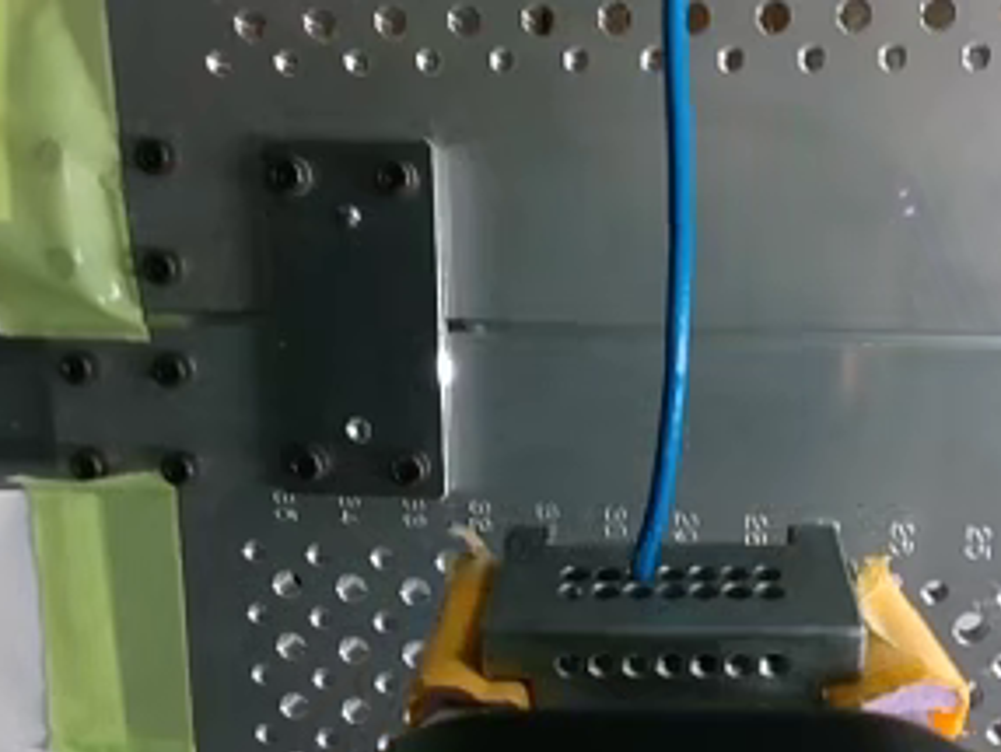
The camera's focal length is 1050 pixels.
Operator: Can u tell how long the black bracket is
Measure in mm.
Robot: 98
Operator: Guess how far the black bracket is from the lens. Measure in mm.
Robot: 295
